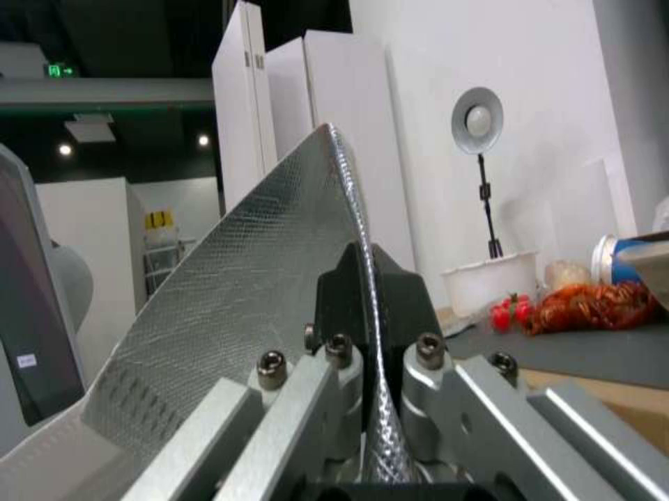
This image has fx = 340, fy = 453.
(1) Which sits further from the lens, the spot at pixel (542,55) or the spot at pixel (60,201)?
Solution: spot at pixel (60,201)
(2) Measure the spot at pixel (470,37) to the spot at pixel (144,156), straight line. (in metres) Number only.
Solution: 5.17
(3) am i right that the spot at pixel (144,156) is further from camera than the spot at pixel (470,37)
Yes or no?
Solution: yes
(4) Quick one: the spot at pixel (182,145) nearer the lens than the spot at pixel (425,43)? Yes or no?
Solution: no
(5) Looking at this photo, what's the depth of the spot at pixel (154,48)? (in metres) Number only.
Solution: 3.56
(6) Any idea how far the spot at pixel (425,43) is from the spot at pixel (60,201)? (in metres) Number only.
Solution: 3.00
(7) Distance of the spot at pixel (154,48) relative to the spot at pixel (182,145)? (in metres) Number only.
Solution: 1.81
